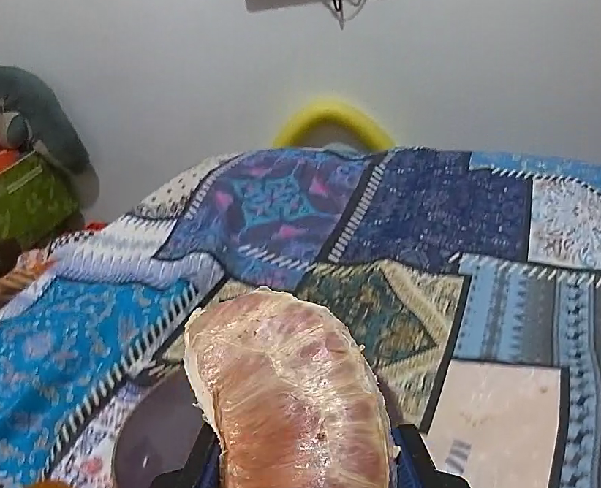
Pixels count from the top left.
Prompt: Depth difference? the spot at pixel (199, 215) vs. the spot at pixel (439, 234). Report lengths in cm. Roughly is fine.
Response: 8

Prompt: I'm wondering how far the spot at pixel (398, 44) is from the spot at pixel (564, 191). Report lengths in cm. Roughly is fine.
Response: 86

Prompt: Camera distance of the spot at pixel (398, 44)? Report lengths in cm. Roughly is fine.
Response: 116

Prompt: Does the spot at pixel (564, 191) lie farther from the camera than the spot at pixel (583, 263)?
Response: yes

Prompt: Work out how far the spot at pixel (549, 153) is from the spot at pixel (199, 215). Report lengths in cm. Roughly is fine.
Response: 110

Prompt: Please report the distance between the lens and the spot at pixel (303, 86). Report lengths in cm. Roughly is fine.
Response: 128

